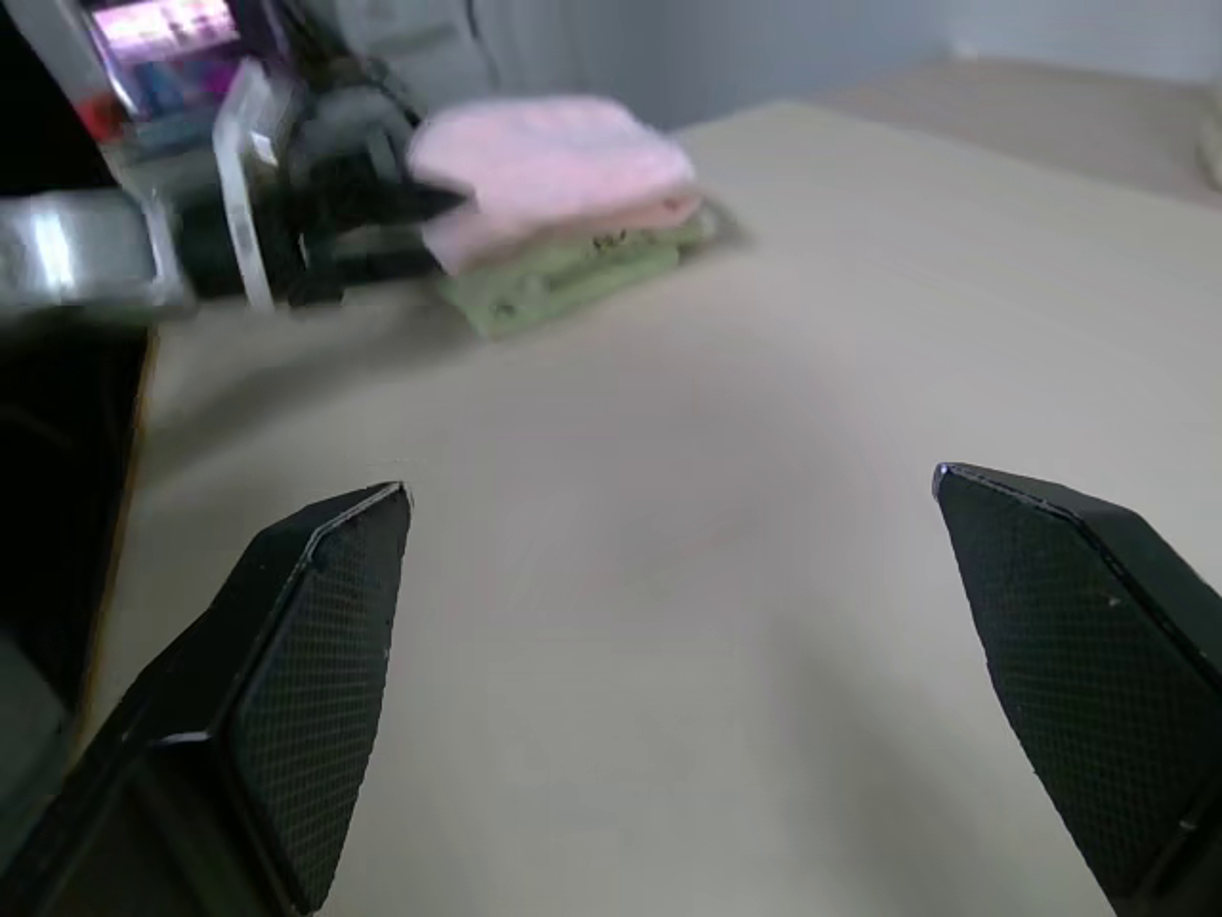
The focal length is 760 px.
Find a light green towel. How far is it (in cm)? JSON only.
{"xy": [506, 297], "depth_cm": 42.3}
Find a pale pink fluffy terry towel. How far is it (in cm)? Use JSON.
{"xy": [548, 167], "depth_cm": 43.2}
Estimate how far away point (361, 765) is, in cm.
7.6
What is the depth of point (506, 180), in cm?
42.5
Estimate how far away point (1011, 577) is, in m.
0.084
